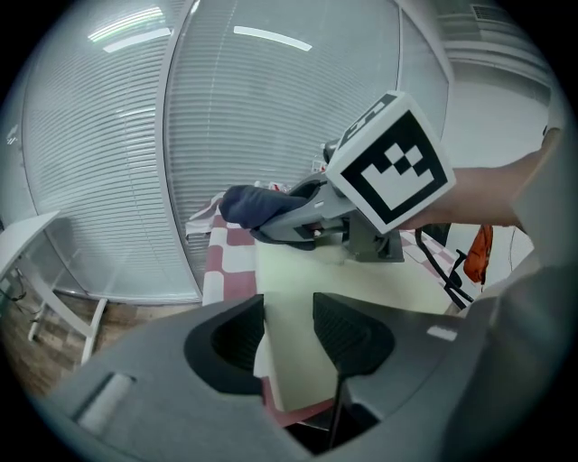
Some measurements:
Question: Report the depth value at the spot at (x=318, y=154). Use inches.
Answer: 20.9 in from the camera.

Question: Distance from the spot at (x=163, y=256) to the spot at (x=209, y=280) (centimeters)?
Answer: The distance is about 64.6 cm.

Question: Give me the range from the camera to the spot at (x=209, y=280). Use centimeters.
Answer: Depth: 17.4 cm.

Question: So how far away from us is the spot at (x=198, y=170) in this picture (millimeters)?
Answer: The depth is 440 mm.

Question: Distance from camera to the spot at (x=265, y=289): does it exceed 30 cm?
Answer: no

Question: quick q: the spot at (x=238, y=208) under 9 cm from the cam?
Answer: no

